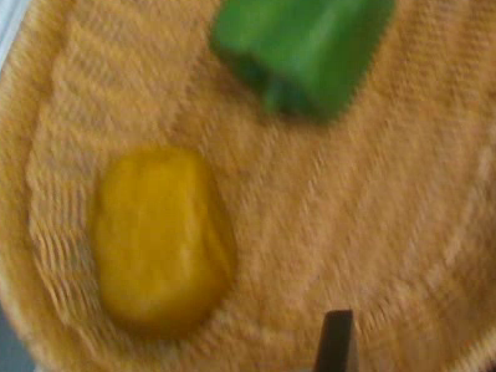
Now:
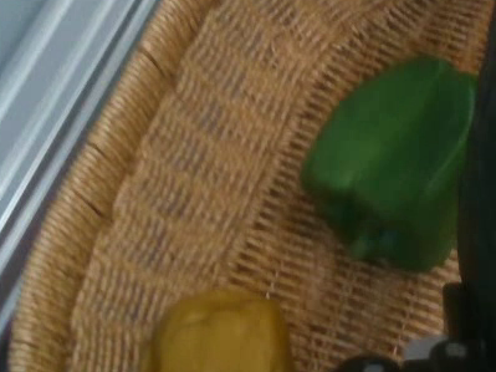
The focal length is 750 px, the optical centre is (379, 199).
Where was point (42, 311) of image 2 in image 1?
[0, 172]
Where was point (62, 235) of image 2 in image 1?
[9, 106]
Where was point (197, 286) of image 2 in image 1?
[141, 146]
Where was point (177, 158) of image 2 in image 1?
[106, 33]
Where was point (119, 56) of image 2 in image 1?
out of view
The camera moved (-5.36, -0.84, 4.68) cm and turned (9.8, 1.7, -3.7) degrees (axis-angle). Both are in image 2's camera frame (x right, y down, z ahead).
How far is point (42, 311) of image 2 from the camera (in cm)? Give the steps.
In image 1: (0, 172)
Lens distortion: small
Without the rotation = (0, 172) rotated by (-9.8, -1.7, 3.7) degrees = (-32, 276)
Shift in x = -32 - 42 = -74 px
Pixels from centre = -32 - 379 = -411 px
Depth = (focal length × move right - pixels from centre × move ahead) / shift = (750 × (-5.36) - (-411) × 4.68) / (-74) = (-4020 - (-1923.48)) / (-74) = -2096.52 / (-74) = 28.3 cm
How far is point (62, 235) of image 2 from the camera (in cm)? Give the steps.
In image 1: (9, 106)
Lens distortion: small
Without the rotation = (9, 106) rotated by (-9.8, -1.7, 3.7) degrees = (-13, 210)
Shift in x = -13 - 62 = -75 px
Pixels from centre = -13 - 379 = -392 px
Depth = (focal length × move right - pixels from centre × move ahead) / shift = (750 × (-5.36) - (-392) × 4.68) / (-75) = (-4020 - (-1834.56)) / (-75) = -2185.44 / (-75) = 29.1 cm
